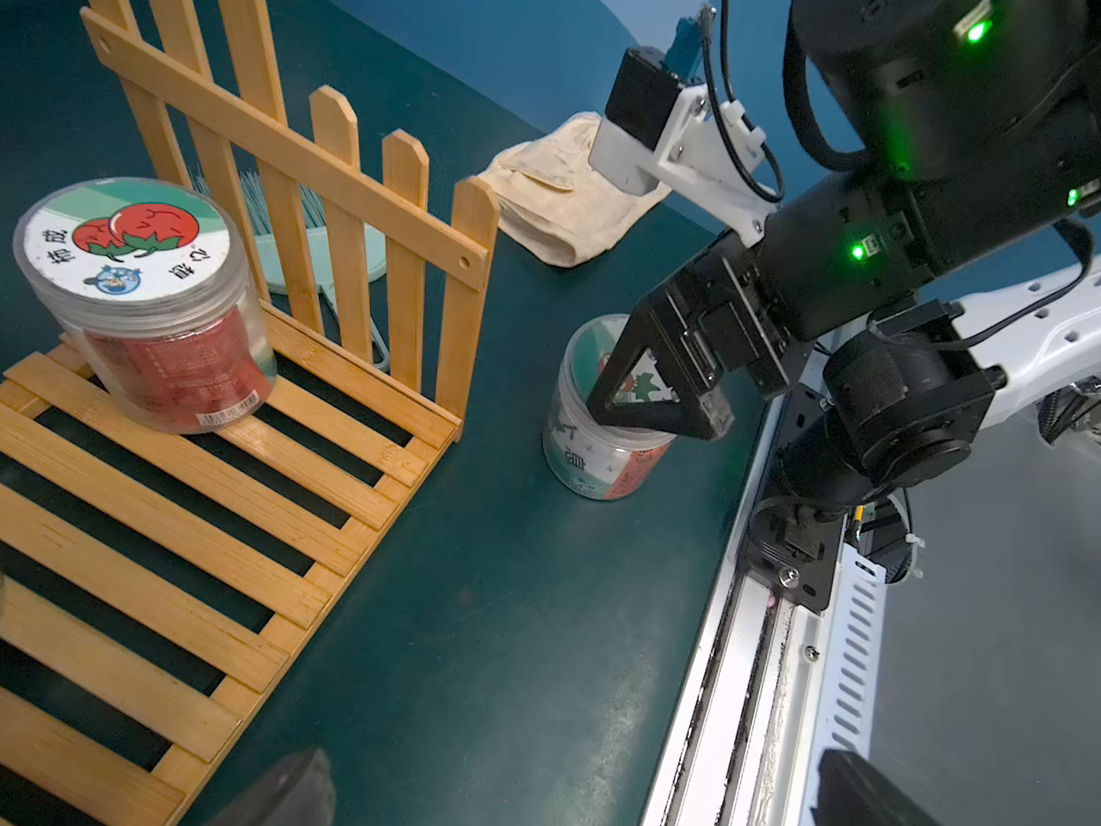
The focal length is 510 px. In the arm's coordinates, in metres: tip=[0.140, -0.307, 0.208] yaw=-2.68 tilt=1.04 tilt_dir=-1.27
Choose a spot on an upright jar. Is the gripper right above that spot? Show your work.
Upright jar: pixel (598, 457)
Where the gripper would land: (465, 791)
Offset right in the picture ~ 0.056 m
Offset up in the picture ~ 0.160 m
Picture right, in the arm's axes = (cos(yaw), sin(yaw)) = (cos(-2.68), sin(-2.68)) = (-0.895, -0.445)
Picture up, in the arm's axes = (-sin(yaw), cos(yaw)) = (0.445, -0.895)
Move = offset right * picture right + offset up * picture up = 0.056 * (-0.895, -0.445) + 0.160 * (0.445, -0.895) = (0.021, -0.168) m
New position = tip + move = (0.140, -0.307) + (0.021, -0.168) = (0.161, -0.475) m
Distance to move = sqrt(0.021**2 + (-0.168)**2) = 0.169 m
Lined up (within 0.02 m)? 0.169 >= 0.02, so no
